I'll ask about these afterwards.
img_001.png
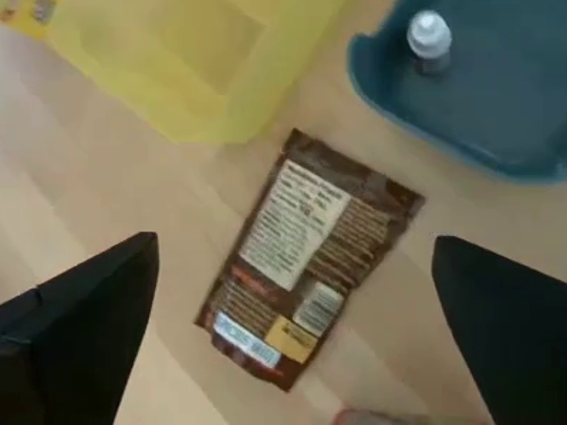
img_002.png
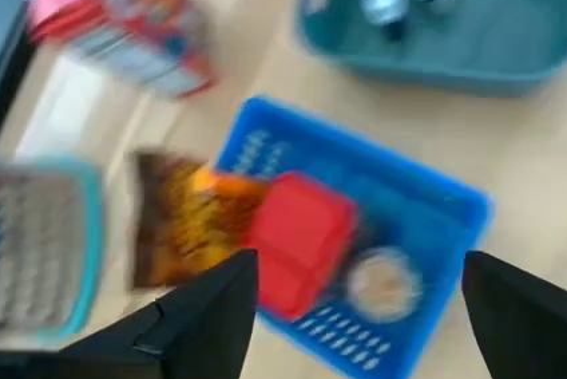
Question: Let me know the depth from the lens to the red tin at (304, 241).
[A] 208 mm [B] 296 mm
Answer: [A]

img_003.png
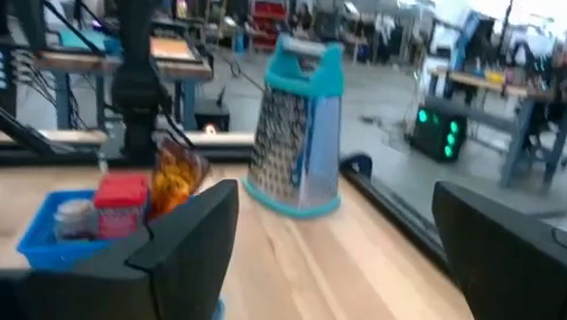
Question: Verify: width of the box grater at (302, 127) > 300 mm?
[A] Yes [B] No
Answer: [B]

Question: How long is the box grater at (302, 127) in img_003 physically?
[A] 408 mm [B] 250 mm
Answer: [B]

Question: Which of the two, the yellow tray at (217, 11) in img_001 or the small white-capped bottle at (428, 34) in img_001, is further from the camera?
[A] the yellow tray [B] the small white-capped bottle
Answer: [A]

